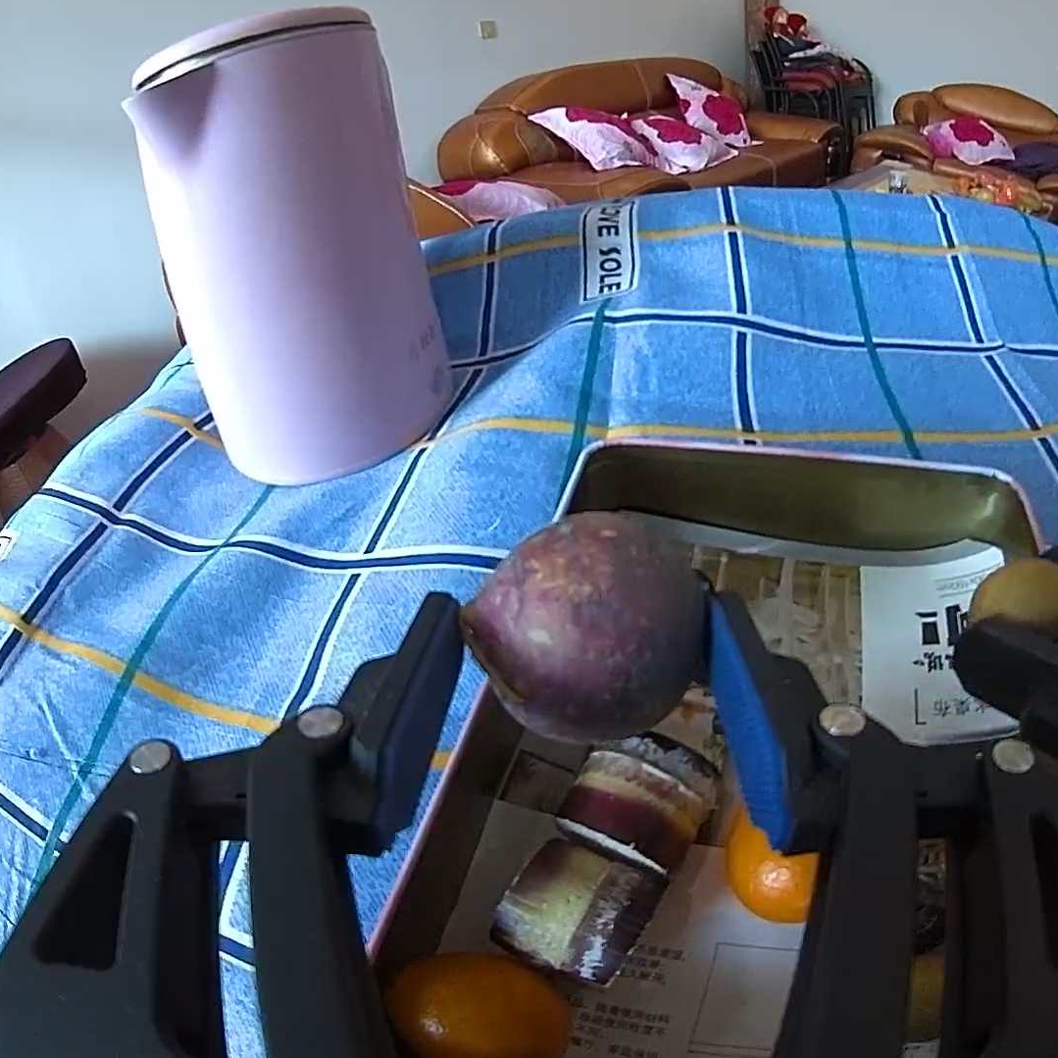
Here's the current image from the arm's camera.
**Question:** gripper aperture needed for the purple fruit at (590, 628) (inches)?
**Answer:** Around 1.8 in.

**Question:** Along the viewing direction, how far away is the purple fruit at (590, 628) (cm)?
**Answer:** Around 10.1 cm.

